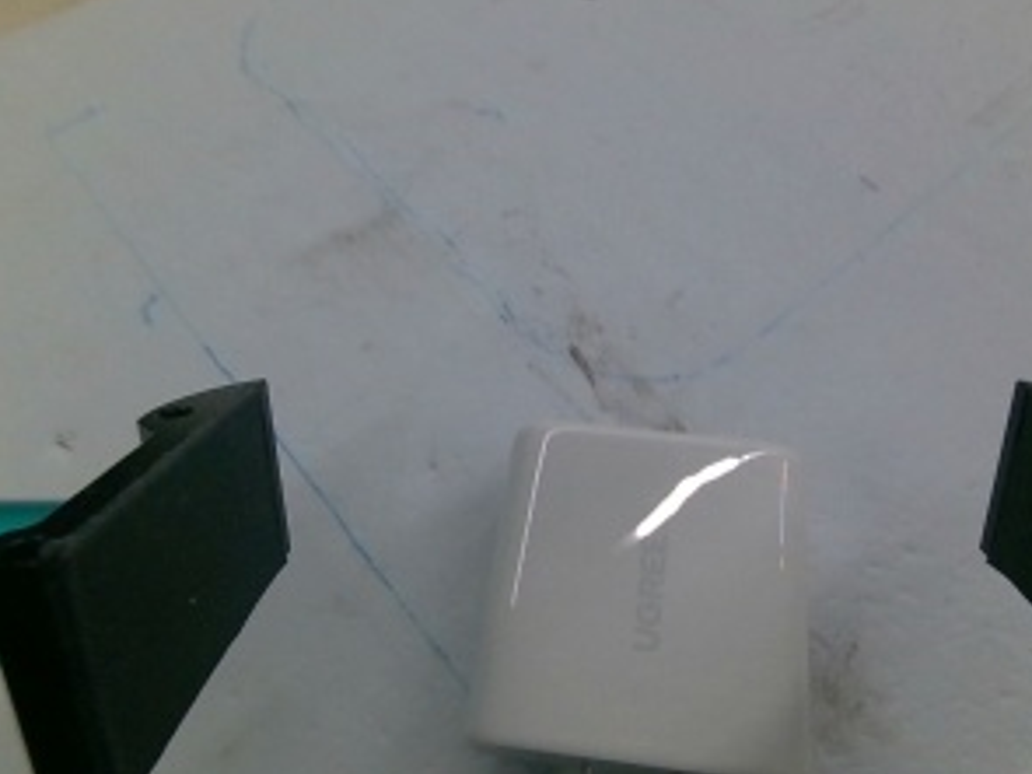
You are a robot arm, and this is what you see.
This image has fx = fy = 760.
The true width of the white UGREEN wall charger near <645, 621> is 0.05 meters.
